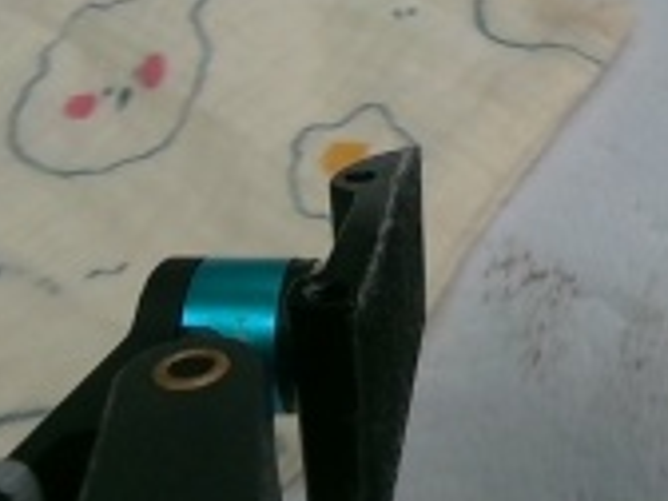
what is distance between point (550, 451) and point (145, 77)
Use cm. approx. 12.7 centimeters
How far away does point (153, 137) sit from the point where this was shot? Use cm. approx. 19.5 centimeters
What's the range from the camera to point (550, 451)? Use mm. approx. 134 millimeters
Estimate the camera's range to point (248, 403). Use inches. approx. 2.6 inches
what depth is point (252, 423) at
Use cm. approx. 6.4 centimeters
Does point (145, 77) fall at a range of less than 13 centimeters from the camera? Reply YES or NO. NO
